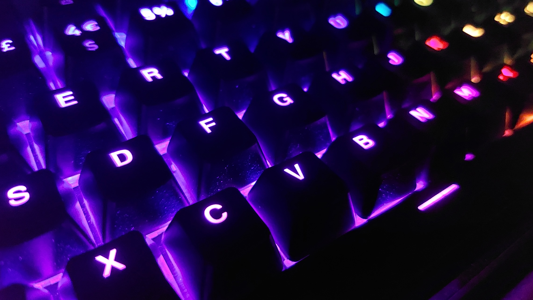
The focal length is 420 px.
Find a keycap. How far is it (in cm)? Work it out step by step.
Location: (119, 272)
Edges: (66, 269), (162, 274)
Apparent size = sqrt((162 - 66)^2 + (274 - 269)^2) = 96 px
Real size: about 1.5 cm
Depth = focal length * real size / apparent size = 420 * 1.5 / 96 = 6.6 cm
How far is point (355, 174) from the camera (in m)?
0.081
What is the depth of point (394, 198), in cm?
8.5
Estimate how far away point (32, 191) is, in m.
0.070
